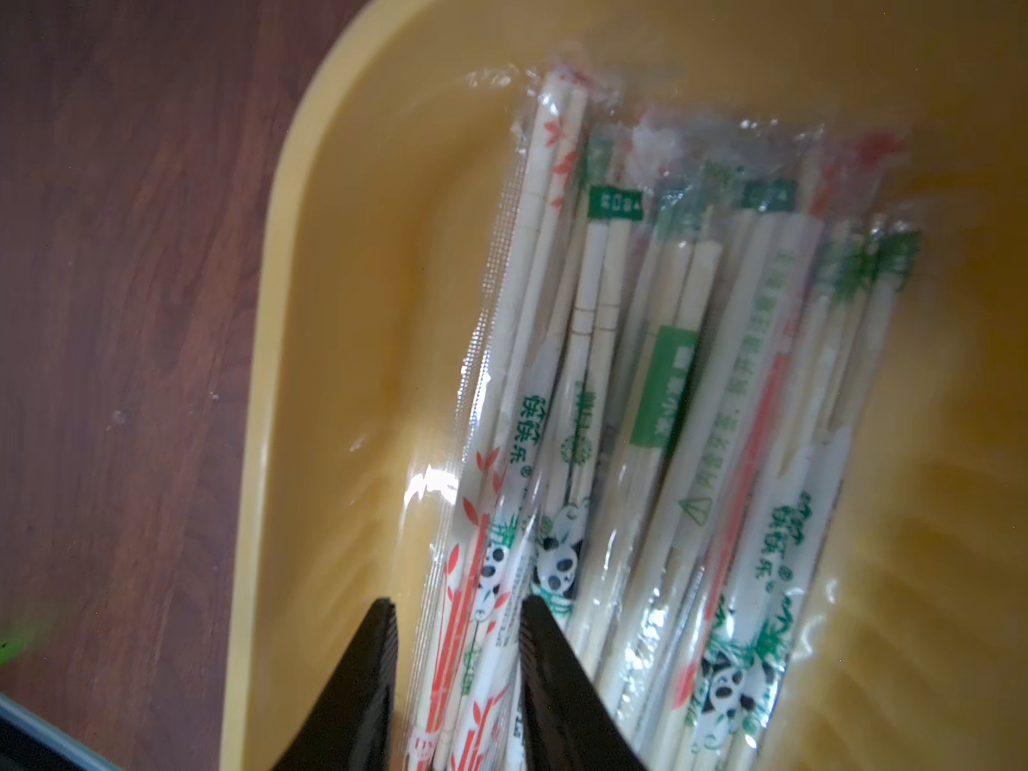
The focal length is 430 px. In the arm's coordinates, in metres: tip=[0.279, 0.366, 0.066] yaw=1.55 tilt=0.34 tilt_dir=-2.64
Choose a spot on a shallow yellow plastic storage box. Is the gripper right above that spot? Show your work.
Shallow yellow plastic storage box: at (947, 676)
Going straight down, the gripper lands at: (487, 552)
Gap right in the image ≈ 0.103 m
Gap up in the image ≈ -0.009 m
Image right, in the arm's axes = (cos(yaw), sin(yaw)) = (cos(1.55), sin(1.55)) = (0.021, 1.000)
Image up, in the arm's axes = (-sin(yaw), cos(yaw)) = (-1.000, 0.021)
Move = gap right × image right + gap up × image up = 0.103 × (0.021, 1.000) + (-0.009) × (-1.000, 0.021) = (0.011, 0.103) m
Goal = tip + move = (0.279, 0.366) + (0.011, 0.103) = (0.290, 0.469) m
Distance to move = √(0.011² + 0.103²) = 0.104 m
Lined up (within 0.02 m)? 0.104 ≥ 0.02, so no
